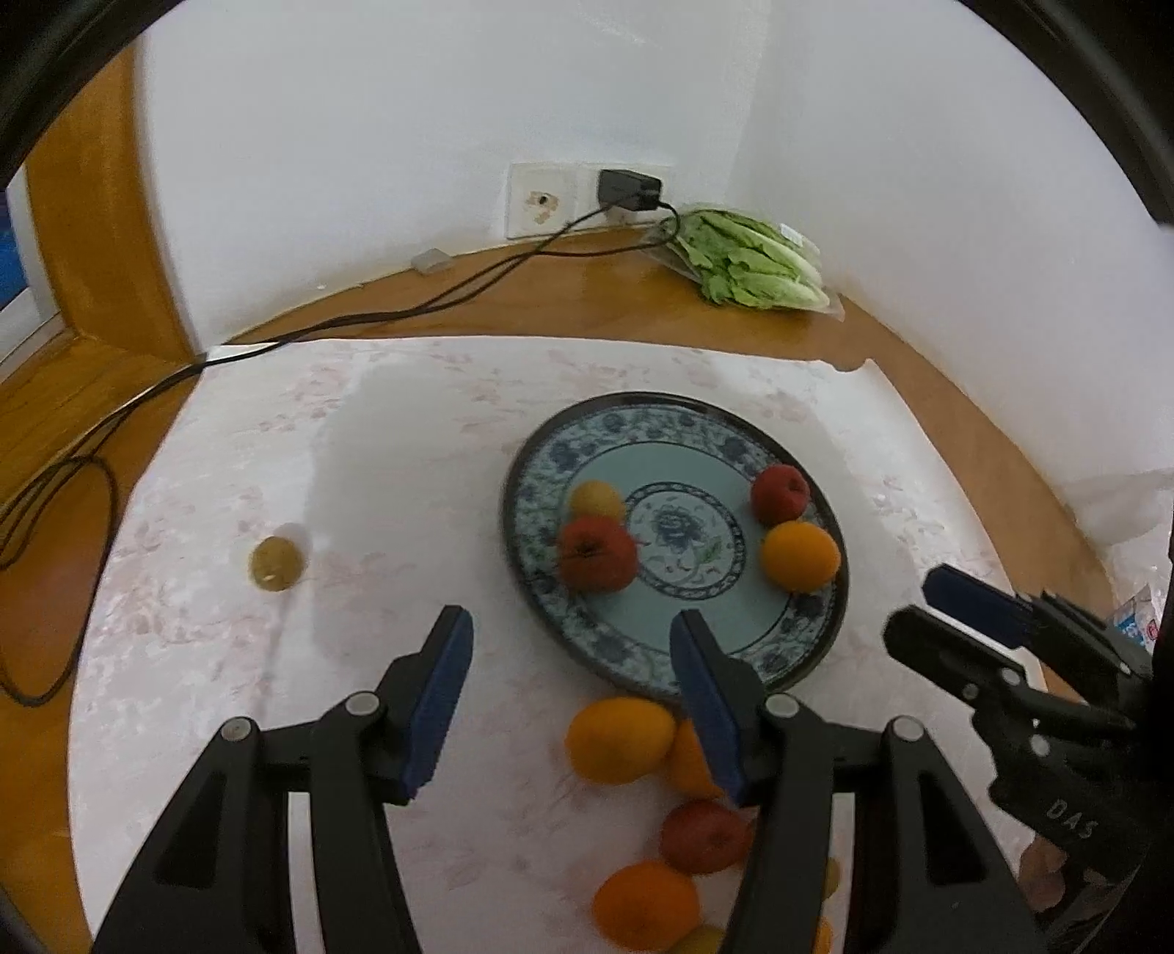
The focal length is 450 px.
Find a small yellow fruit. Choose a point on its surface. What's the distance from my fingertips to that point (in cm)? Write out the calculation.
Where the fingertips would meet: pixel (566, 619), depth ≈ 13.1 cm
Small yellow fruit: pixel (596, 500), depth ≈ 19.3 cm
Forward = object depth - fingertip depth = 19.3 - 13.1 = 6.2 cm
Right of the fingertips ≈ 1.3 cm
Down from the fingertips ≈ -3.6 cm
Total distance = √(forward² + right² + down²) = √(6.2² + 1.3² + (-3.6)²) = 7.3 cm
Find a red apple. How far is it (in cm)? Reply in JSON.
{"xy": [703, 835], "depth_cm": 11.2}
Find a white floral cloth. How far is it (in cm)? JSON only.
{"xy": [294, 456], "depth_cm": 21.6}
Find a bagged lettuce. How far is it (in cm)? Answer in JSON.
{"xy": [749, 261], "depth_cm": 38.8}
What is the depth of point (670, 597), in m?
0.19
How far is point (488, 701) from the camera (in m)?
0.16
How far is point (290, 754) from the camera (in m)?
0.06
